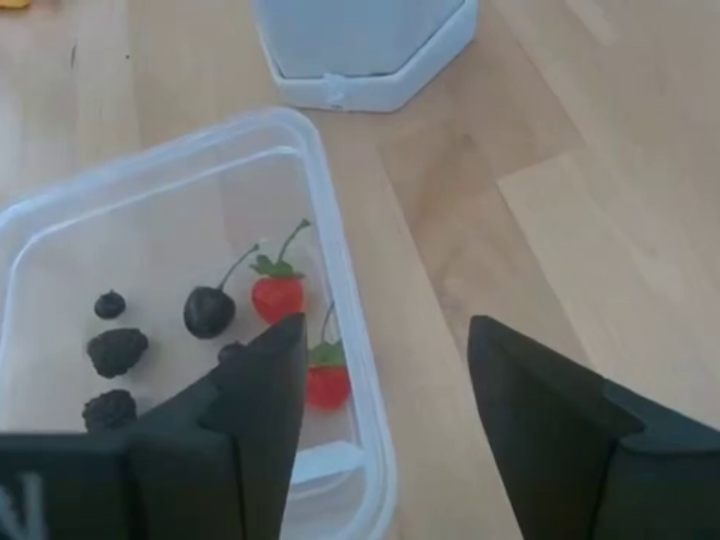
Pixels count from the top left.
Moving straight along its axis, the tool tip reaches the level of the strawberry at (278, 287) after 11.5 cm.
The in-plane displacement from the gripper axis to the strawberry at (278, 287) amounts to 4.0 cm to the left and 3.2 cm down.
